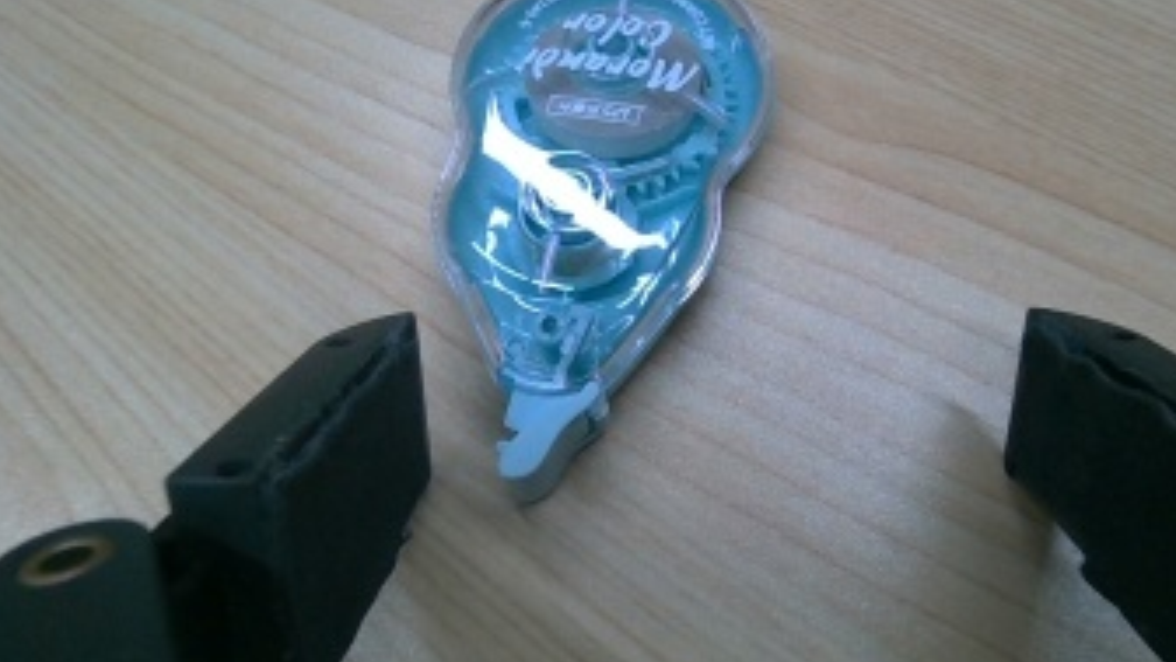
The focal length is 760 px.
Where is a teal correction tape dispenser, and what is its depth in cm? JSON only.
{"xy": [610, 57], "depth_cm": 11.8}
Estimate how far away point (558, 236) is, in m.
0.11
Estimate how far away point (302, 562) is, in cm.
6.1
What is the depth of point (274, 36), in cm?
14.4
